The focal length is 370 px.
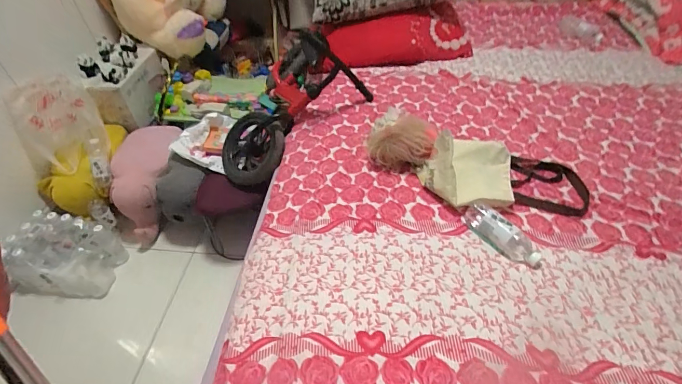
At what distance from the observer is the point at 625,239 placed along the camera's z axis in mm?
830

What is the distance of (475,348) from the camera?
671 mm

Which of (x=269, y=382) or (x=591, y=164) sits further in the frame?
(x=591, y=164)

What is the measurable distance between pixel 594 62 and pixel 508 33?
1.304 ft

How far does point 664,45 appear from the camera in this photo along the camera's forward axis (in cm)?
150.2

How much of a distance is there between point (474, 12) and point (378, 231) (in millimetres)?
1570

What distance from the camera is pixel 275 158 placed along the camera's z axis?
4.097ft

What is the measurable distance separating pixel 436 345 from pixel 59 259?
53.09 inches

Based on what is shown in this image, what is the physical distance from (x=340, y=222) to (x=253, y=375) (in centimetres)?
38.3

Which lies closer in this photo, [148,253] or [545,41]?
[148,253]

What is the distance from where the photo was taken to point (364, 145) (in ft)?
3.738

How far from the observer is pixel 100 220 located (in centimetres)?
140.2

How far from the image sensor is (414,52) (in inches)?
58.81

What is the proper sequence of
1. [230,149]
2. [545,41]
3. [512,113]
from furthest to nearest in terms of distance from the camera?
1. [545,41]
2. [230,149]
3. [512,113]

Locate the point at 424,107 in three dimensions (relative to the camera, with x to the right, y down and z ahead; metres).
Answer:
(0.286, -0.289, 1.261)

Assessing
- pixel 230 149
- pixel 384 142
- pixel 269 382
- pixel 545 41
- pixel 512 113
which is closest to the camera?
pixel 269 382

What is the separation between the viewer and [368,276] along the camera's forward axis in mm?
794

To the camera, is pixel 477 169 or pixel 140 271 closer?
pixel 477 169

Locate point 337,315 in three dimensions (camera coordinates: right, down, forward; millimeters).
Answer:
(-8, 245, 732)

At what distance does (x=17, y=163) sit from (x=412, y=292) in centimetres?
156.9

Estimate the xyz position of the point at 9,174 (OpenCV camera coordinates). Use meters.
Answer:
(-1.272, -0.067, 1.409)

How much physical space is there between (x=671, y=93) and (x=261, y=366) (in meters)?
1.605

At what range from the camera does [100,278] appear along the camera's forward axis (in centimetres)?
136.5
